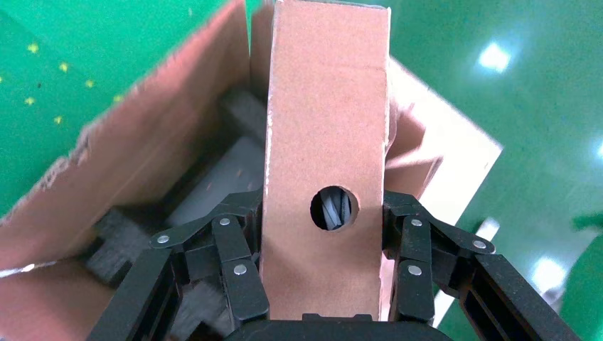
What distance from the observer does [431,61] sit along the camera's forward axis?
59.9 centimetres

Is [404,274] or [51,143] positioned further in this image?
[51,143]

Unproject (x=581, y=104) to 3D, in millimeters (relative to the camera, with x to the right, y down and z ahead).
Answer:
(567, -141, 627)

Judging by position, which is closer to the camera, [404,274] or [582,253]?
[404,274]

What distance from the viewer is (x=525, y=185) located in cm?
60.7

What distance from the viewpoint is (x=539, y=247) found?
600mm

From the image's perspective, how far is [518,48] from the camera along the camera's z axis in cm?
61.9

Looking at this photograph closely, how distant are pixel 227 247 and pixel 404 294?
54 mm

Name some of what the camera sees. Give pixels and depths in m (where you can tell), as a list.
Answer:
- carton (142,163)
- box (328,128): 0.130 m

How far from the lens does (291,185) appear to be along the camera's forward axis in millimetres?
127

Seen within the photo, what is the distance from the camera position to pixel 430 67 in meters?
0.598

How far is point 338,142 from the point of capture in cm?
13.0

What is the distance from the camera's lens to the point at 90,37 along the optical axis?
0.514 m

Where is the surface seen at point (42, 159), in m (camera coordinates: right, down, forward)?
(-0.417, -0.023, 0.491)

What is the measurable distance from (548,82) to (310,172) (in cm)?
72.3

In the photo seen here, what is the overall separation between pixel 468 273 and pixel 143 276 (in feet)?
0.333

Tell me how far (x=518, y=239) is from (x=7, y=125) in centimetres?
92.4
